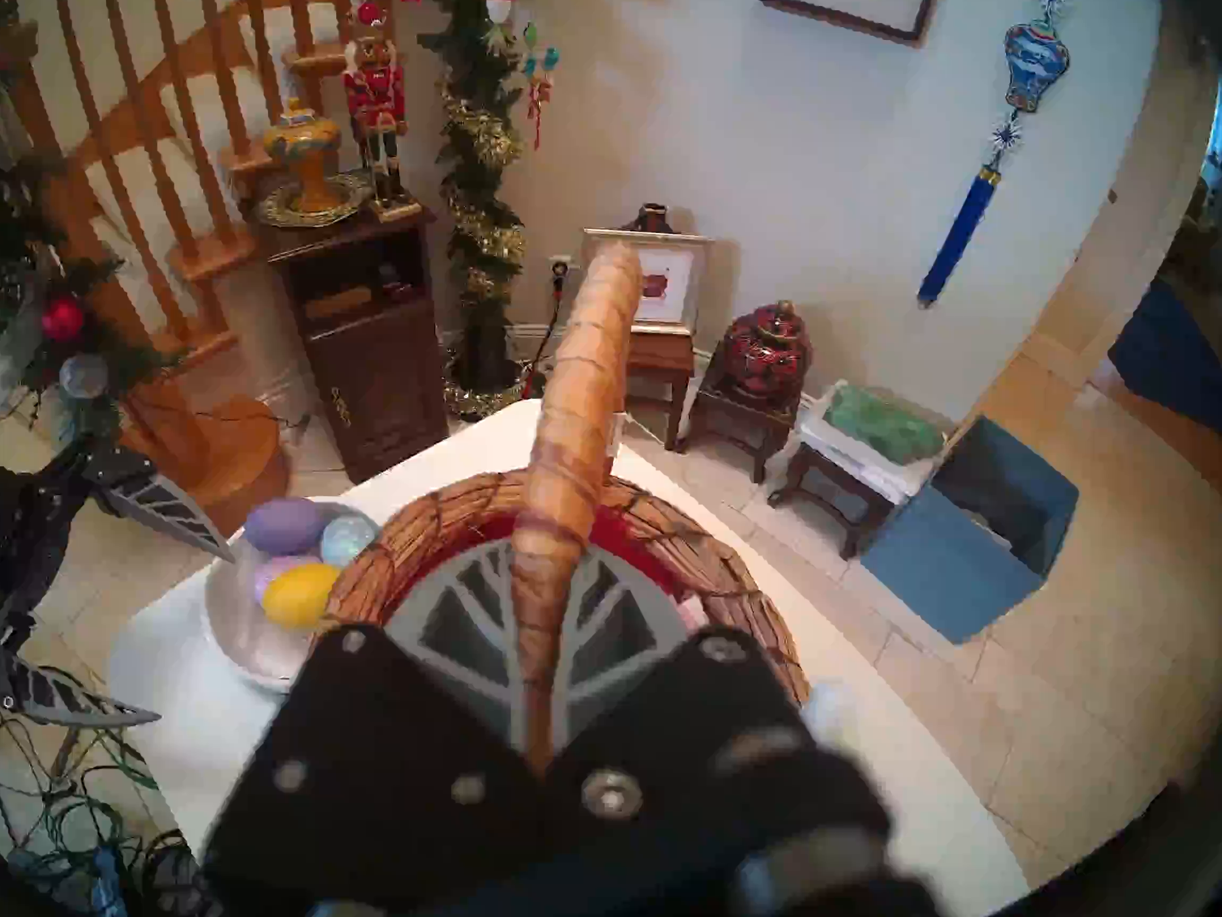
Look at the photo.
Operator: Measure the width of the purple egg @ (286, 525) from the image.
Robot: approximately 5.3 cm
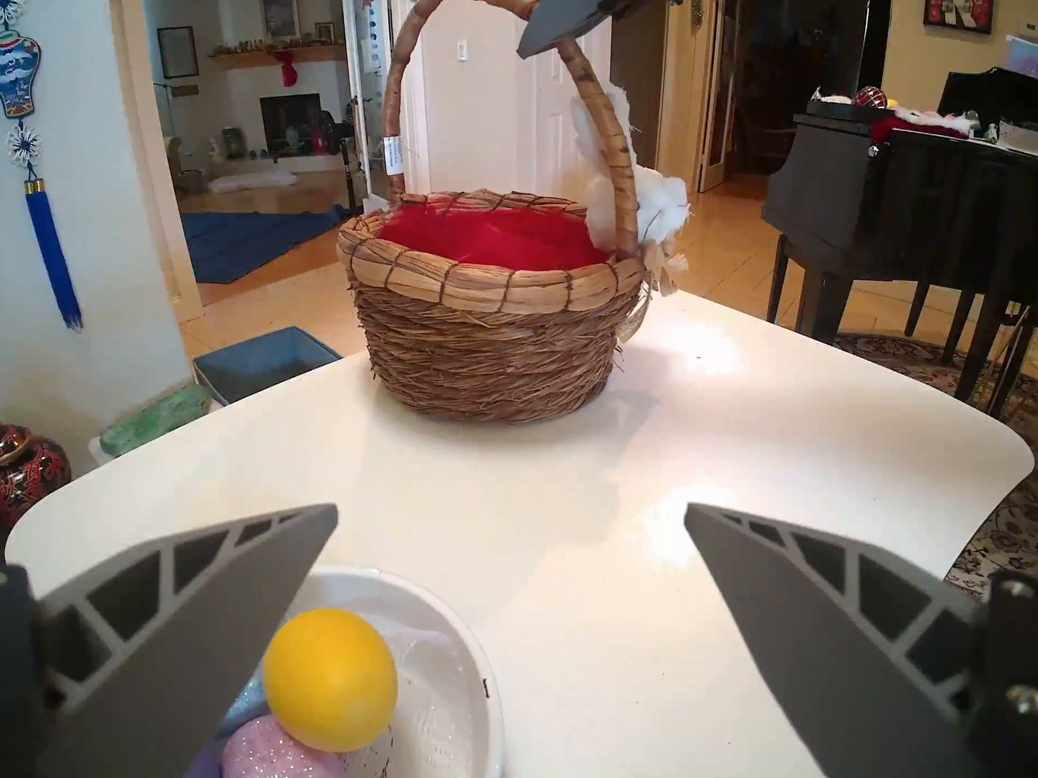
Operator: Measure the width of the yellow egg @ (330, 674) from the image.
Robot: approximately 4.0 cm
